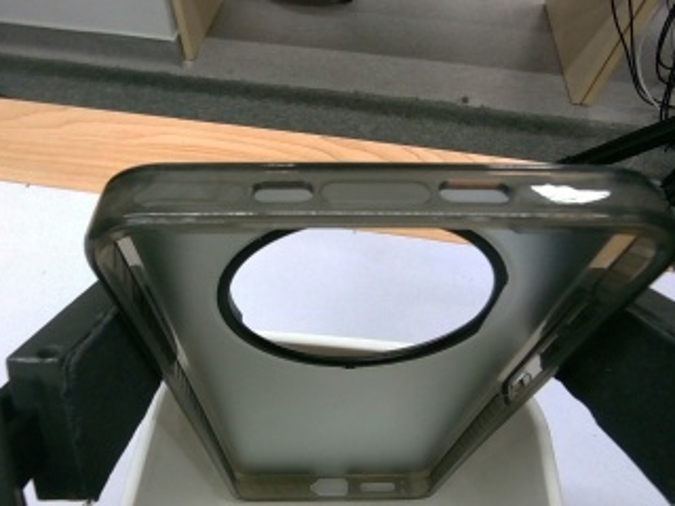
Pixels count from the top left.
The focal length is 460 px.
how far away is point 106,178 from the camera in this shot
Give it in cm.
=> 30.8cm or so.
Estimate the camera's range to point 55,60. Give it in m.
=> 1.357m.
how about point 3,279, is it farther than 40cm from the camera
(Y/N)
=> N.
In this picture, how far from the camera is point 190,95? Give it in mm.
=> About 1323mm.
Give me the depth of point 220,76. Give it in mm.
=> It's about 1373mm away.
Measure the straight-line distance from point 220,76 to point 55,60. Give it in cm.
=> roughly 51.2cm
